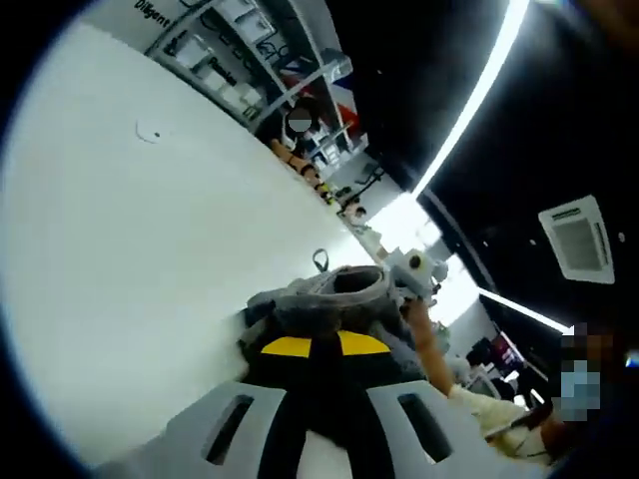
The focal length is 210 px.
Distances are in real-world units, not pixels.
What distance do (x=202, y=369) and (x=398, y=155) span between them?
5.331m

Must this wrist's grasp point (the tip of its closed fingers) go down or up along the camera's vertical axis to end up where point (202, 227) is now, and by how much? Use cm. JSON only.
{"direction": "up", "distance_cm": 6.1}

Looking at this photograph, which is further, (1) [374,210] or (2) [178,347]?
(1) [374,210]

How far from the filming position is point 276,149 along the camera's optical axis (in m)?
1.219

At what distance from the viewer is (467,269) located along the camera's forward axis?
5.208 meters

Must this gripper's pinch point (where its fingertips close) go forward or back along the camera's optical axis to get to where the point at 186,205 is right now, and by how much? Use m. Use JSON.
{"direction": "forward", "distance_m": 0.044}

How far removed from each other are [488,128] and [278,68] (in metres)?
2.853

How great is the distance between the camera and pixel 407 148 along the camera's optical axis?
13.063 feet

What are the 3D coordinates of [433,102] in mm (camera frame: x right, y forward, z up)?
(1534, 2185, 1890)

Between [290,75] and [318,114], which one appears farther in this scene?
[290,75]

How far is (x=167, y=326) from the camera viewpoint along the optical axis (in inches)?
3.26

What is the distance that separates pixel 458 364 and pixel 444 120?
312.8 centimetres

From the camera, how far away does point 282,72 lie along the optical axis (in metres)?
2.207

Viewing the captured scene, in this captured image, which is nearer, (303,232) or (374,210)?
(303,232)

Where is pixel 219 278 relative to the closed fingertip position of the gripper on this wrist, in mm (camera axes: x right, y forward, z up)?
(-78, 25, 19)

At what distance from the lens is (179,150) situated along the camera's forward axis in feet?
0.707

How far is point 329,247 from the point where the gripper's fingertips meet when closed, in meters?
0.481

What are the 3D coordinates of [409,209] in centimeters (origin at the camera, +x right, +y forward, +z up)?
(251.2, 573.6, 86.3)

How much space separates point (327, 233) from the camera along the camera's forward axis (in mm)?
781

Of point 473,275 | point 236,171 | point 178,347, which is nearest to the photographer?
point 178,347

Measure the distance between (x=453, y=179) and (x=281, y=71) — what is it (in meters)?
3.586

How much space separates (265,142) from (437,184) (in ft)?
13.998

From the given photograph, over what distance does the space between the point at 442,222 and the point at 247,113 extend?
5.545 m

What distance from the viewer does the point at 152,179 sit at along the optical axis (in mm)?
139

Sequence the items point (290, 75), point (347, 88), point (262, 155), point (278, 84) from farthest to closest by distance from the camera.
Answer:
point (347, 88) → point (290, 75) → point (278, 84) → point (262, 155)

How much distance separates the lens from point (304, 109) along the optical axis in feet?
4.441

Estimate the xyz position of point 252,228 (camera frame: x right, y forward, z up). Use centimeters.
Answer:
(-9.3, 26.7, 1.4)
